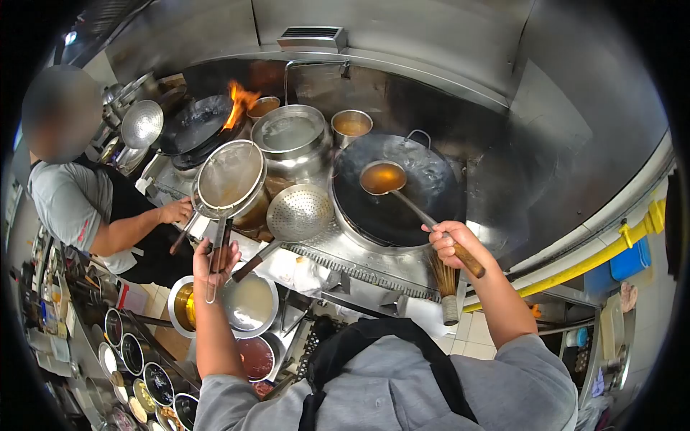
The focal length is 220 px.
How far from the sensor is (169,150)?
793 mm

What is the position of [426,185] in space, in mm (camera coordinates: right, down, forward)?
(297, -142, 767)

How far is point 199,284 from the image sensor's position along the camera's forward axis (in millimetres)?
379

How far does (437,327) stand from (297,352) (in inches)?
37.12

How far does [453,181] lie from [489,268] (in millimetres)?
494

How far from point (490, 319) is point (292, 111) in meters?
0.998

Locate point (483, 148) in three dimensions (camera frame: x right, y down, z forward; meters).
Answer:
(0.588, -0.324, 0.766)

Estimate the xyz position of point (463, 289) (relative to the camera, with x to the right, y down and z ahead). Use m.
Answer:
(0.391, 0.219, 0.636)

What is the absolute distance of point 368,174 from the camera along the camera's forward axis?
0.674 metres

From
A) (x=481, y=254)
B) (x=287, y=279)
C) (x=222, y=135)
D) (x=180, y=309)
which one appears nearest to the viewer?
(x=481, y=254)

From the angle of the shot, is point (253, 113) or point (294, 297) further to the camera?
point (294, 297)

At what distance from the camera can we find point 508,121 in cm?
58.7

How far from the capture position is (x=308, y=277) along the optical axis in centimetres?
60.4

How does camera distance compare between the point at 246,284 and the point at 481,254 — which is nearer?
the point at 481,254

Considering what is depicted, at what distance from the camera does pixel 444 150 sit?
2.866 ft

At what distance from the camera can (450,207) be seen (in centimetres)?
74.9

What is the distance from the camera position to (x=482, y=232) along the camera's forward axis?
695 mm

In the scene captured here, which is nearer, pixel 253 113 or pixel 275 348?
pixel 275 348

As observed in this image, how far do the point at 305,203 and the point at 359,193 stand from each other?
0.215 metres

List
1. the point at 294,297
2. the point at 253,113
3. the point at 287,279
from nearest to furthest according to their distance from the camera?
the point at 287,279 < the point at 253,113 < the point at 294,297

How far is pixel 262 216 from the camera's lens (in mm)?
723

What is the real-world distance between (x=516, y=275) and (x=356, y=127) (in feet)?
2.778

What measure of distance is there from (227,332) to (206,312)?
0.192ft
